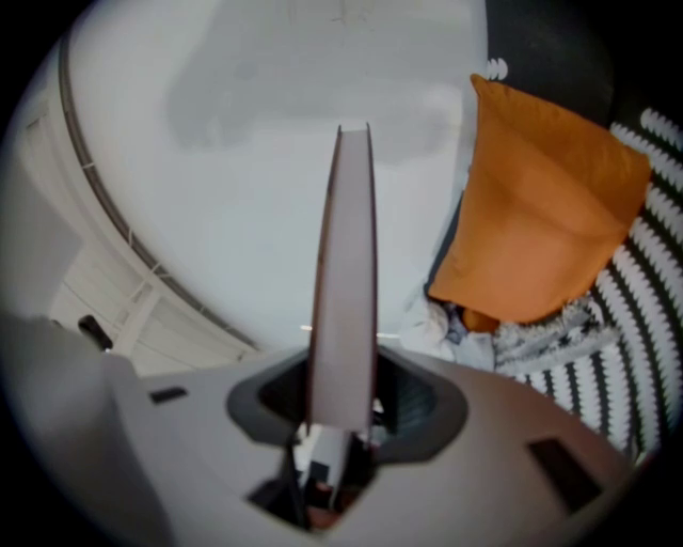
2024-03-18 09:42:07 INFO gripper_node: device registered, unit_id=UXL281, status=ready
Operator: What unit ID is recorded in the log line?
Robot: The unit ID recorded in the log line is UXL281.
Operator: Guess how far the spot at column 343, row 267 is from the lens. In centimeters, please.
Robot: 10.9
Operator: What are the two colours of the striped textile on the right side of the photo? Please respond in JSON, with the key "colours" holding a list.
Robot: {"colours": ["black", "white"]}
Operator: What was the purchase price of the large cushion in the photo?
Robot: The purchase price of the cushion cannot be determined from the photo.
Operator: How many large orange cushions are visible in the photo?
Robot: There is one large orange cushion visible in the photo.
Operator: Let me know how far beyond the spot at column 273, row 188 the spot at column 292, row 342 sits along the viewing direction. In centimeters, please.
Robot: 139.0
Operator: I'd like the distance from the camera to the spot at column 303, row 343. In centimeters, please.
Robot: 176.8
